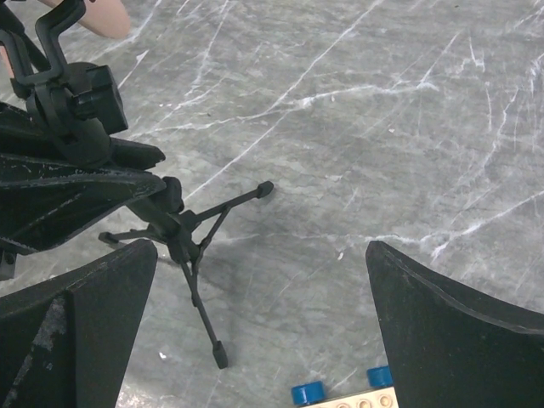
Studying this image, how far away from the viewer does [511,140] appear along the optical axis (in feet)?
1.256

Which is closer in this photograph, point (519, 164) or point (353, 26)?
point (519, 164)

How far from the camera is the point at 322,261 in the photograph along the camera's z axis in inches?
13.91

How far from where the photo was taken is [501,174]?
0.370 m

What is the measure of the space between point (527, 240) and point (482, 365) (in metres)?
0.339

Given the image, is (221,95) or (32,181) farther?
(221,95)

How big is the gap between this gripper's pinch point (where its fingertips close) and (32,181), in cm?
10.7

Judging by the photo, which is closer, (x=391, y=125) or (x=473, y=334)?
(x=473, y=334)

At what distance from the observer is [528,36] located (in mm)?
435

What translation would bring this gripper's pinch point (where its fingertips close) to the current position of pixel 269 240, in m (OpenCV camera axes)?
(0.003, 0.018, 0.218)

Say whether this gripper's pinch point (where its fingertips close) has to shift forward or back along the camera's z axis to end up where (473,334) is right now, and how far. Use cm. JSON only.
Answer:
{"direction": "back", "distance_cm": 8.0}

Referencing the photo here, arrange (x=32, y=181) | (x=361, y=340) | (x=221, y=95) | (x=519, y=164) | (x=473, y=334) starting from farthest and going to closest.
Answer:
(x=221, y=95)
(x=519, y=164)
(x=361, y=340)
(x=32, y=181)
(x=473, y=334)

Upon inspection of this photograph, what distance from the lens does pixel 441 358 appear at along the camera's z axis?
0.084 m

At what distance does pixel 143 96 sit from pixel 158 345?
0.296m

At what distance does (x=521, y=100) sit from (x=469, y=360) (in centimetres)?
43.0

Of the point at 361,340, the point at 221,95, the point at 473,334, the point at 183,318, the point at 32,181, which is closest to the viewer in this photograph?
the point at 473,334

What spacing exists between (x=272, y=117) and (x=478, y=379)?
15.04 inches

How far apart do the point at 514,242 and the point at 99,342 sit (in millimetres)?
364

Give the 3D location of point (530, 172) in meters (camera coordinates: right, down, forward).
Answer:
(0.261, -0.032, 0.367)

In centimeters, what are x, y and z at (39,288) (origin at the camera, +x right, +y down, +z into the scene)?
(-6.0, 2.2, 9.4)

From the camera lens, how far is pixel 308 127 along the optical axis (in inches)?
16.33

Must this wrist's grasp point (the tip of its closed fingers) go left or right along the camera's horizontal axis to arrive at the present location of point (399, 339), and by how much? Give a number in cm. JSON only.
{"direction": "right", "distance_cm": 4.4}

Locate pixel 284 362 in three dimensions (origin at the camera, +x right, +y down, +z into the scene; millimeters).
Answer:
(11, 138, 321)

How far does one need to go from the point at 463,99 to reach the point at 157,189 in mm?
360

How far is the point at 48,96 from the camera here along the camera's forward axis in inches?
5.86

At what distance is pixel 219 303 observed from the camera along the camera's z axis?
347 mm

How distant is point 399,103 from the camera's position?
0.416m
